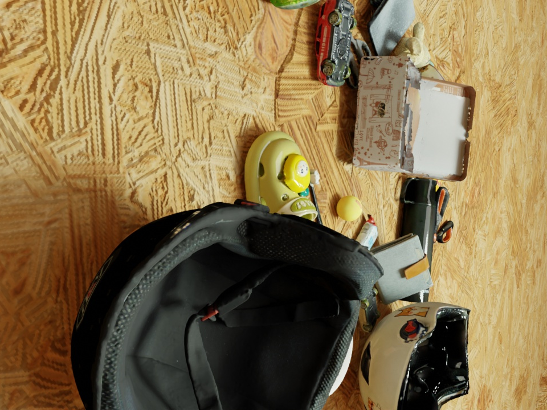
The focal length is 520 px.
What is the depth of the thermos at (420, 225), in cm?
103.3
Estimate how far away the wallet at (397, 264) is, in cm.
94.7
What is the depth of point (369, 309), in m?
0.88
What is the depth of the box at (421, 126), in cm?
89.1
